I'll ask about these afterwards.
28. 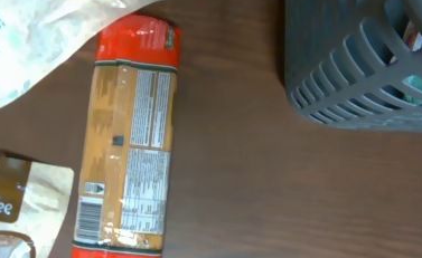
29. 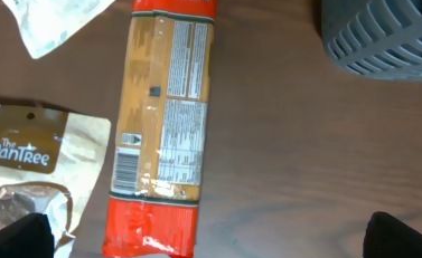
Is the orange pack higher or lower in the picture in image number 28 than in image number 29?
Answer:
lower
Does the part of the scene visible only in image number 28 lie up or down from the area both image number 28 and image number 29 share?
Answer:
up
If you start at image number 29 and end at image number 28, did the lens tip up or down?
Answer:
up
